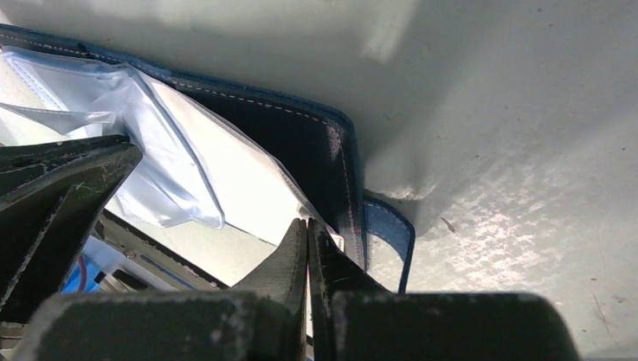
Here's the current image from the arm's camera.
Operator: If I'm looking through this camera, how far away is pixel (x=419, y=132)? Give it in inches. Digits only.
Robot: 4
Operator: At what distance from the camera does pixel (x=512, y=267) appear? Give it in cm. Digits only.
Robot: 12
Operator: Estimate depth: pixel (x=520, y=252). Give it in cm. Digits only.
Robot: 11
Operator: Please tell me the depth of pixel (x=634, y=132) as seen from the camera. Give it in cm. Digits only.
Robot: 7
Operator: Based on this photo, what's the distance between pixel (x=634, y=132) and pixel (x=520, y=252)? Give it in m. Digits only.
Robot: 0.05
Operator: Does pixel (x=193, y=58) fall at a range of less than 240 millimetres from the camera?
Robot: yep
